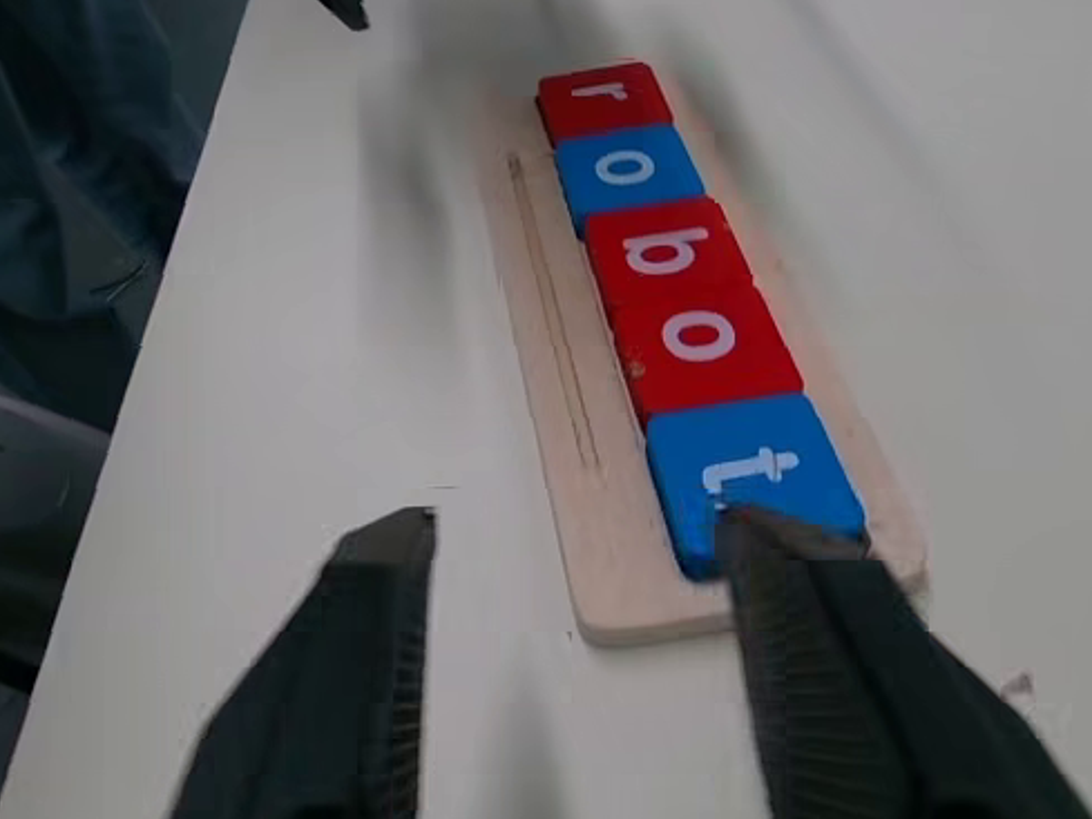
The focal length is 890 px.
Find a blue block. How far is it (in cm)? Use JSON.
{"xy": [760, 451], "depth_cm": 14.7}
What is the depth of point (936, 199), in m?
0.20
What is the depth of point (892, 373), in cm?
17.0
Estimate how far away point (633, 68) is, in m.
0.23
